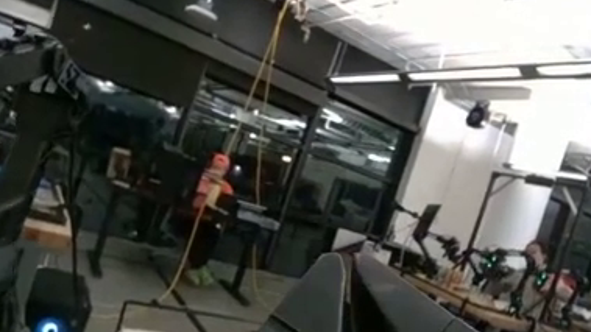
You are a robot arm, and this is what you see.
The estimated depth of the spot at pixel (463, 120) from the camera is 4.87 meters.
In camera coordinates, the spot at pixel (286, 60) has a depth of 4.81 meters.
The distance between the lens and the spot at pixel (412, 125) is 5.29 meters.
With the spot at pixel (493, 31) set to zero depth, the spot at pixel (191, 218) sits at 0.95 meters.
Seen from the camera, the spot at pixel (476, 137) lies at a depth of 4.80 meters.
